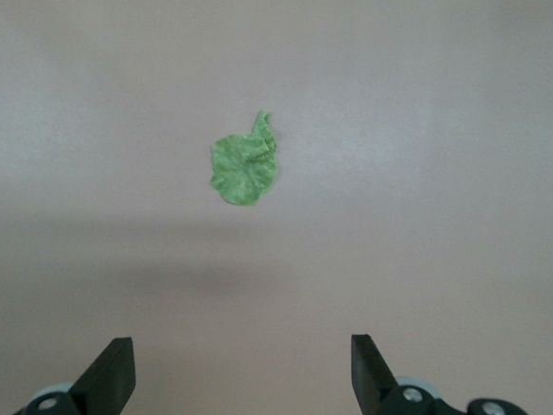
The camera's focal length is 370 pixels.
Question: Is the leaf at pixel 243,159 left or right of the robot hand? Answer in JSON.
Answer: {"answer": "left"}

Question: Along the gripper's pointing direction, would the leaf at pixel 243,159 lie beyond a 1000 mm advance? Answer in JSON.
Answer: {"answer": false}

